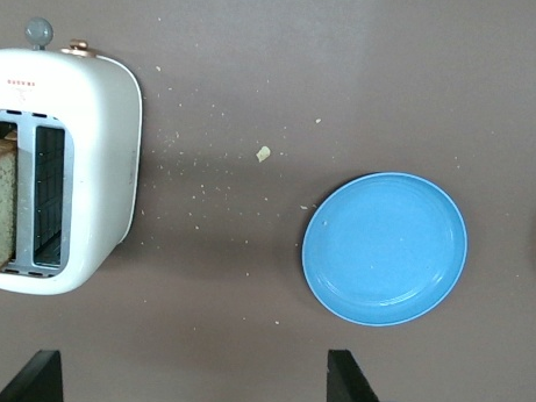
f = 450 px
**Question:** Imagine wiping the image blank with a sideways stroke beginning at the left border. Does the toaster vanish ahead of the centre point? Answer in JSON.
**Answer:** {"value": "yes"}

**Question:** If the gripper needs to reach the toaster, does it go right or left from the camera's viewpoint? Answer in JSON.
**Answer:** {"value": "left"}

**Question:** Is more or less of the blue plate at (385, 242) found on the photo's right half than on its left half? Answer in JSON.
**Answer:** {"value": "more"}

